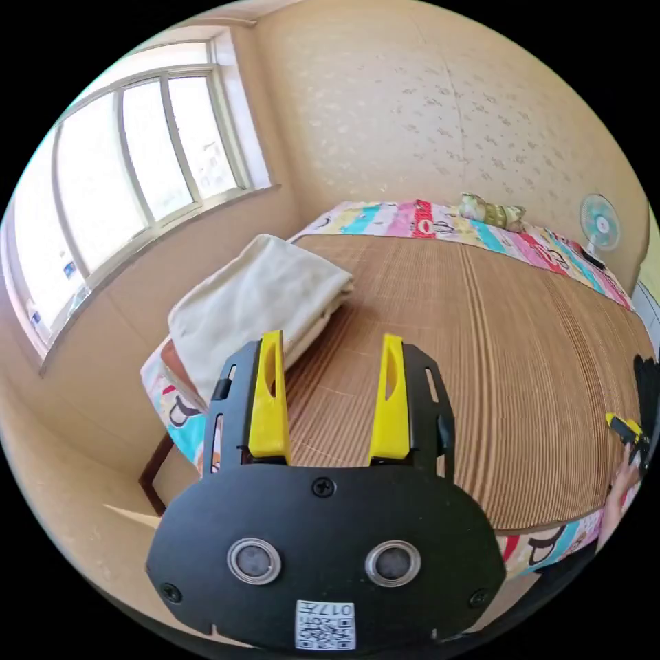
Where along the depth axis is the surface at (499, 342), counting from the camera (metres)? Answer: Roughly 0.316m from the viewpoint.
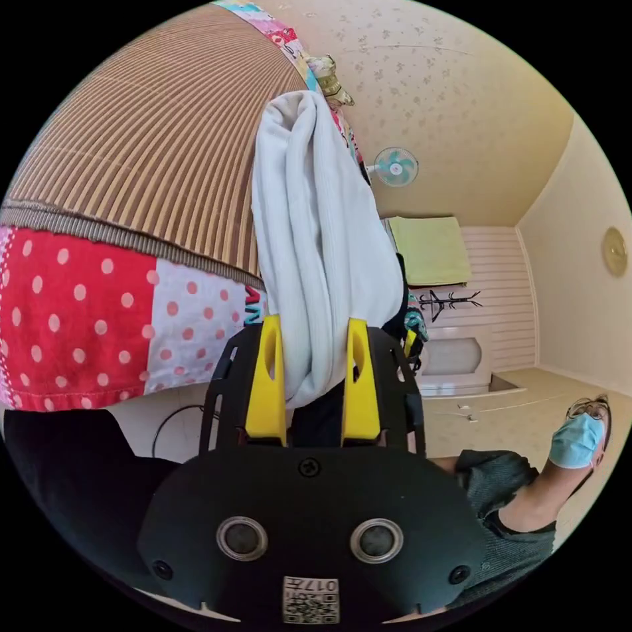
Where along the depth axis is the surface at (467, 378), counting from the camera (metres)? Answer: Roughly 2.006m from the viewpoint.
